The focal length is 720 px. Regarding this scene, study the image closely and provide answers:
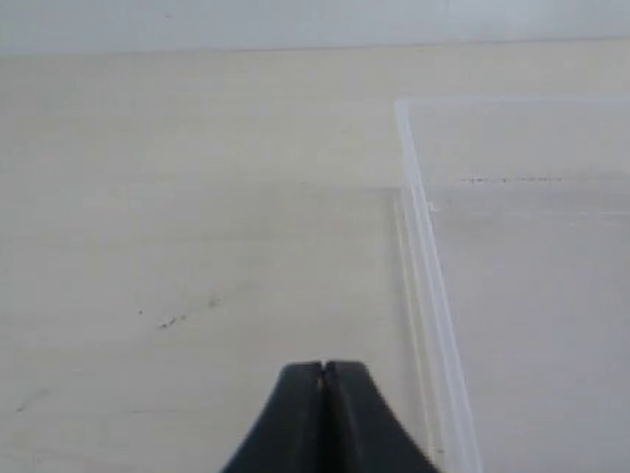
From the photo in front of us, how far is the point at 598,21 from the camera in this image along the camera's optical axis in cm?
66.5

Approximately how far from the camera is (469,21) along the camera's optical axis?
65.4cm

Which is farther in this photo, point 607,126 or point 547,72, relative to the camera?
point 547,72

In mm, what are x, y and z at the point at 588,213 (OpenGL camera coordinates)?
(171, 15, -452)

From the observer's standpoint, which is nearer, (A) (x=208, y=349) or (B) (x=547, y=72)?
(A) (x=208, y=349)

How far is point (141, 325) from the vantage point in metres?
0.36

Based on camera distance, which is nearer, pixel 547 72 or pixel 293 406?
pixel 293 406

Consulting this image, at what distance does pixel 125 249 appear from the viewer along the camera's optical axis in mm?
412

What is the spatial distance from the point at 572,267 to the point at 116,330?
0.25 m

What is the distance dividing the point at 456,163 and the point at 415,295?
0.12 m

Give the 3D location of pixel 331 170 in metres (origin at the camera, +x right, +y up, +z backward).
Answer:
(0.011, 0.045, -0.486)

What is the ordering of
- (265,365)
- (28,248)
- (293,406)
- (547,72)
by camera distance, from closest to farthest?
(293,406), (265,365), (28,248), (547,72)

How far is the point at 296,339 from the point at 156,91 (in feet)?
1.00

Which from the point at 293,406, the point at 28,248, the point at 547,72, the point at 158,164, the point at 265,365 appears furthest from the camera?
the point at 547,72

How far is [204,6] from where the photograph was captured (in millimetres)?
622

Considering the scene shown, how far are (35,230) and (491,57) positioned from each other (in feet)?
1.37

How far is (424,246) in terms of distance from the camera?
41.4cm

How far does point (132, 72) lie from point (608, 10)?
1.414 feet

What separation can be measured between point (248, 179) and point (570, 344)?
0.23m

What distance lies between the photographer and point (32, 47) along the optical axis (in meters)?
0.63

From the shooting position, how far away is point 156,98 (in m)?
0.57

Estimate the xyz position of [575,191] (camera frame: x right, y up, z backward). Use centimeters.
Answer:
(16.9, 3.0, -47.0)

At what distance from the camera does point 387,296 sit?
0.38 metres
